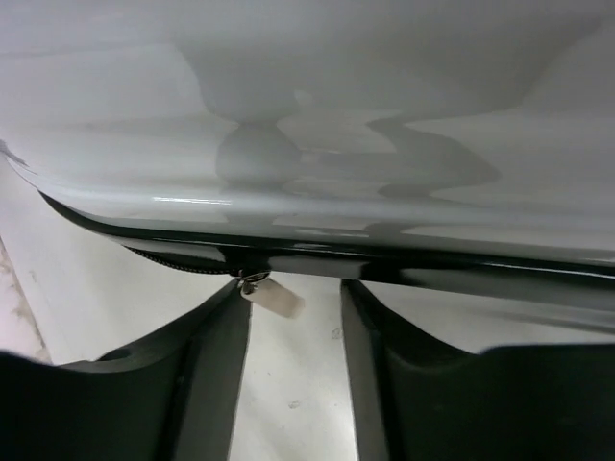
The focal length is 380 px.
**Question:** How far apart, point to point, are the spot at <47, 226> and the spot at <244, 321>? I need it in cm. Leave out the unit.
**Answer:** 26.1

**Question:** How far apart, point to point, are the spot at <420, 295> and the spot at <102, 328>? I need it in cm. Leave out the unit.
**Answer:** 21.0

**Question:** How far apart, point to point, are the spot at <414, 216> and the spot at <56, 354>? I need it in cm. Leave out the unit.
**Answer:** 27.5

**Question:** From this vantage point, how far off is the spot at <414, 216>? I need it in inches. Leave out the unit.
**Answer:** 3.4

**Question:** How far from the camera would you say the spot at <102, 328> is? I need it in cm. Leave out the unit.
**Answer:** 25.6

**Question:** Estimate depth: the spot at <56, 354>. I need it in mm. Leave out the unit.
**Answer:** 256

